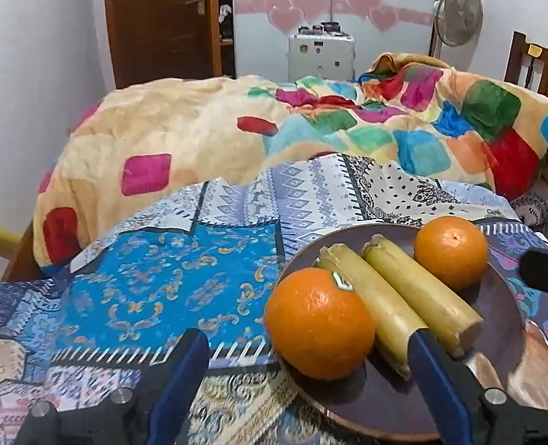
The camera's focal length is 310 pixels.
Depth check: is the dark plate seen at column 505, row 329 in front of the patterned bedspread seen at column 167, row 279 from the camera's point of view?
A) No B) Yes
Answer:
B
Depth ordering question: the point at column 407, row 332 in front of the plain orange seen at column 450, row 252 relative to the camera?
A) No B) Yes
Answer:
B
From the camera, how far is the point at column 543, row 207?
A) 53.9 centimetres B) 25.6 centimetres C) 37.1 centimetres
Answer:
A
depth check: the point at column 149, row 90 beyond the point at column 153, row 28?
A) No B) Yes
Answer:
A
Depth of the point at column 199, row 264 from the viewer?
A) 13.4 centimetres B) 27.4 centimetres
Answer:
B
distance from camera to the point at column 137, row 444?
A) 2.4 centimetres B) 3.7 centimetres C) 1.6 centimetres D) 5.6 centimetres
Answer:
D
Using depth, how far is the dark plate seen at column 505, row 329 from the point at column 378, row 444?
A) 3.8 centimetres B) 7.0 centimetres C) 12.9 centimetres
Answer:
C
